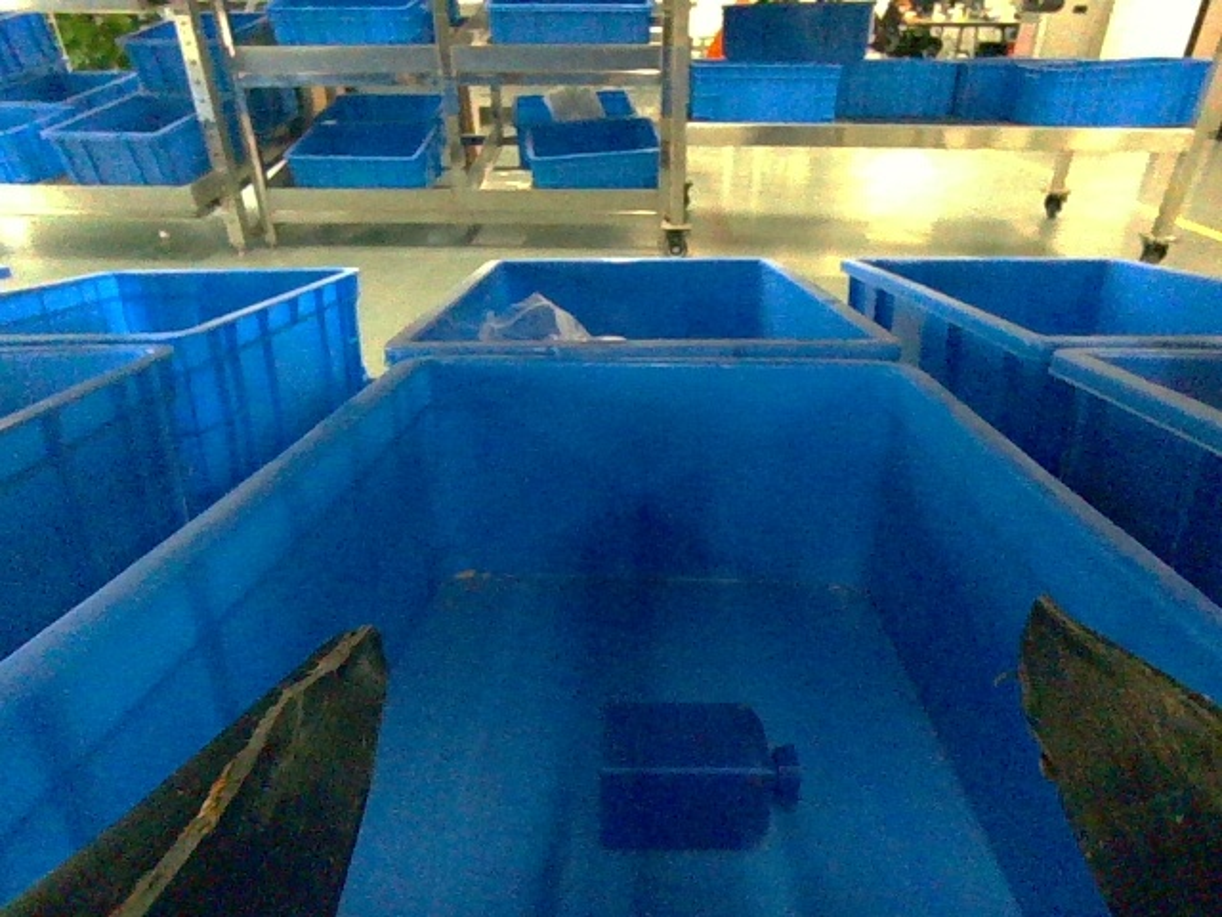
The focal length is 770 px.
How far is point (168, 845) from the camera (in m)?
0.07
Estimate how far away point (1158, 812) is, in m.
0.08
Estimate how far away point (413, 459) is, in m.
0.47
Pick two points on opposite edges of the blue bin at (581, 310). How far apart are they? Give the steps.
Actual size ≈ 33.2 cm
Opposite edges: (437, 312), (846, 307)
Size in the image = sqrt((846 - 437)^2 + (312 - 307)^2) = 409 px
